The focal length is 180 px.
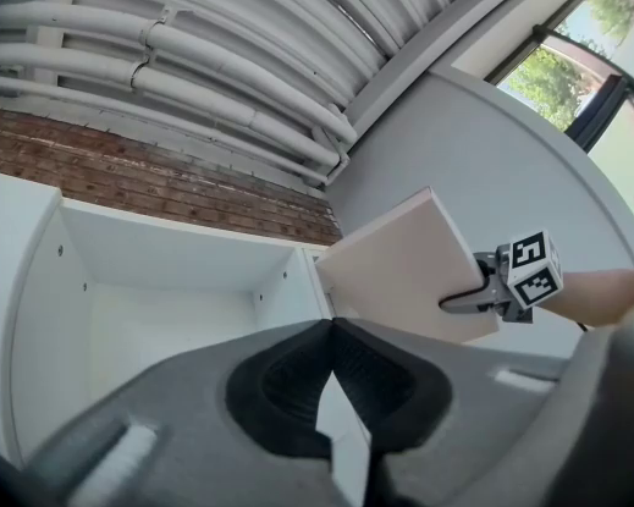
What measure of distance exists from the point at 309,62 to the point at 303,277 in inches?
44.41

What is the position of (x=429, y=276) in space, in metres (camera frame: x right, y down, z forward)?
(0.174, 0.040, 0.258)

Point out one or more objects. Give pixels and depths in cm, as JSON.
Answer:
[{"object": "box", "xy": [412, 270], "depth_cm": 26.5}]

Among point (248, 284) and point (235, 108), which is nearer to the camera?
point (248, 284)

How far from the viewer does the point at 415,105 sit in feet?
2.493

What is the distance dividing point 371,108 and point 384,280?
1.046 metres

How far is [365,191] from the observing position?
1023 millimetres

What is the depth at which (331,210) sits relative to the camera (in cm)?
119.9

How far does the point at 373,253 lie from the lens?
280 millimetres

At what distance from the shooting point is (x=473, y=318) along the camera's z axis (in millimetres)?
261

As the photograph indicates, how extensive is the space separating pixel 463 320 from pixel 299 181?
1129mm

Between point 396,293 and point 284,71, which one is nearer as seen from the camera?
point 396,293

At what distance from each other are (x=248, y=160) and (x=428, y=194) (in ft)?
3.267

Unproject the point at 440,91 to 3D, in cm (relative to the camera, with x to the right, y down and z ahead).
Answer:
(65.7, -86.4, 63.7)

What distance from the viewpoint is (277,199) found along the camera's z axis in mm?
909

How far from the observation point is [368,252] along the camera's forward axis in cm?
28.3

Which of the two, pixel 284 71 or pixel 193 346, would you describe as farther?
pixel 284 71

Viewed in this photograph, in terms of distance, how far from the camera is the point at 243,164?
0.884m
